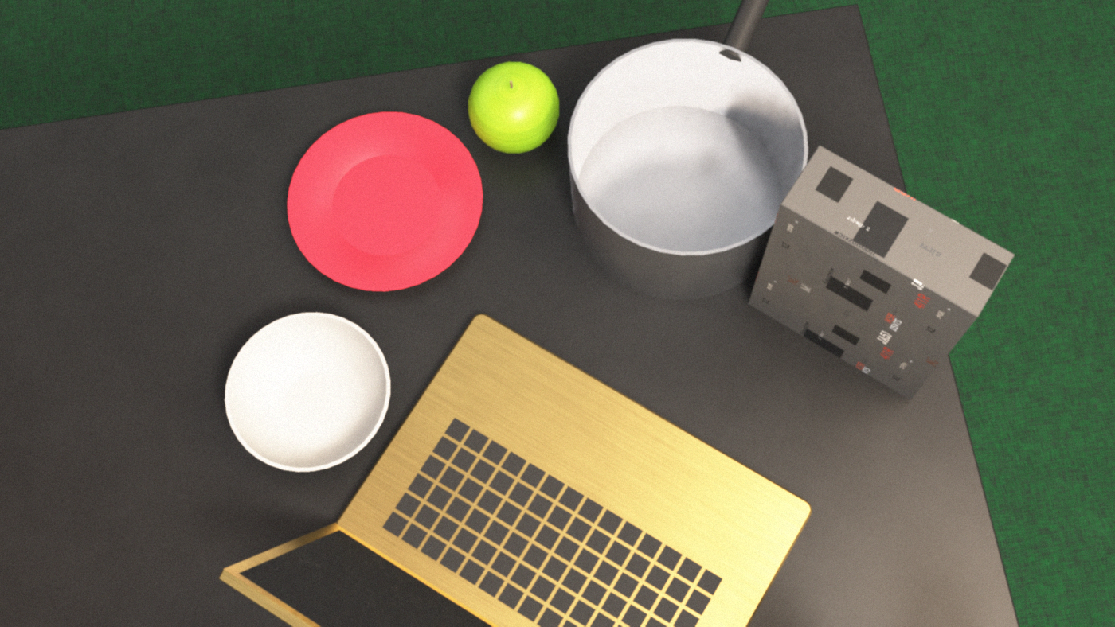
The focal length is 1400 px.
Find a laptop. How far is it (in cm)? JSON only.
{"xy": [534, 512], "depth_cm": 117.2}
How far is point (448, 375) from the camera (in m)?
1.21
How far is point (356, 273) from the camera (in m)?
1.25
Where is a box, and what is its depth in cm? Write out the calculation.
Location: (874, 273)
Edge pixels: (776, 217), (967, 329)
Span in pixels = sqrt((967 - 776)^2 + (329 - 217)^2) = 221 px
Actual span ≈ 16.2 cm
Distance = focal length * actual span / span in pixels = 1400 * 16.2 / 221 = 102.6 cm
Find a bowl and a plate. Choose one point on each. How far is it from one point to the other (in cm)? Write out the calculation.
Bowl: at (307, 391), depth ≈ 122.0 cm
Plate: at (385, 201), depth ≈ 127.8 cm
Difference across the image ≈ 18.1 cm
Depth difference = 127.8 - 122.0 = 5.8 cm
Distance = sqrt(difference across the image^2 + depth difference^2) = sqrt(18.1^2 + 5.8^2) = 19.0 cm
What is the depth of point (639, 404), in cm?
120.2
